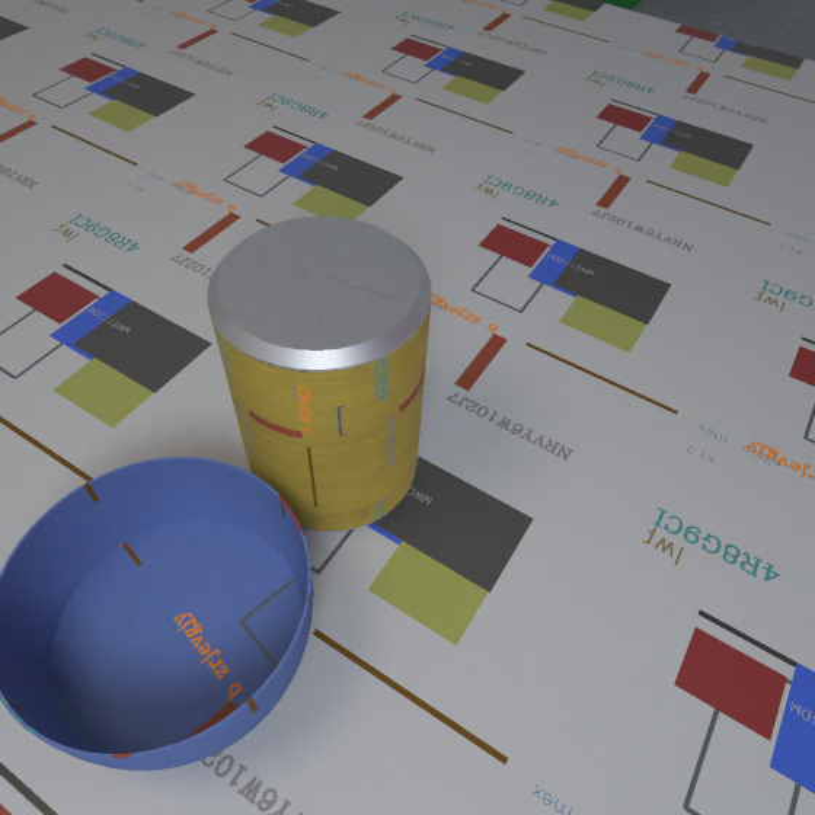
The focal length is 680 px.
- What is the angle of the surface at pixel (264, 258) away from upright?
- 90 deg.
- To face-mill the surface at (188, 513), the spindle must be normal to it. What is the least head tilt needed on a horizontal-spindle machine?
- 14 deg.
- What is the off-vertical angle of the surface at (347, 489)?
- 0 deg.
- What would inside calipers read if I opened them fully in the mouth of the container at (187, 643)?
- 4.0 inches.
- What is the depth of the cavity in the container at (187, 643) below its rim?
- 1.6 inches.
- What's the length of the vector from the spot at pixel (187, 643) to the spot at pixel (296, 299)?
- 5.3 inches.
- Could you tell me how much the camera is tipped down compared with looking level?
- 52 deg.
